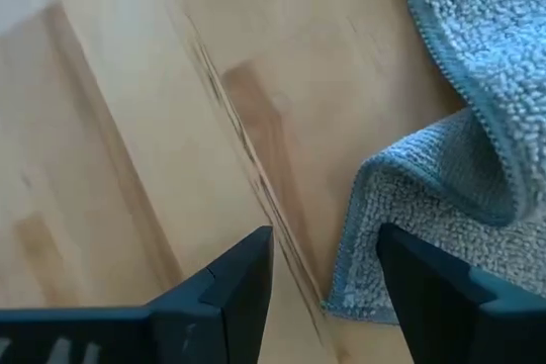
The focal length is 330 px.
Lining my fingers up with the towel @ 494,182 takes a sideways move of 4.4 centimeters right.
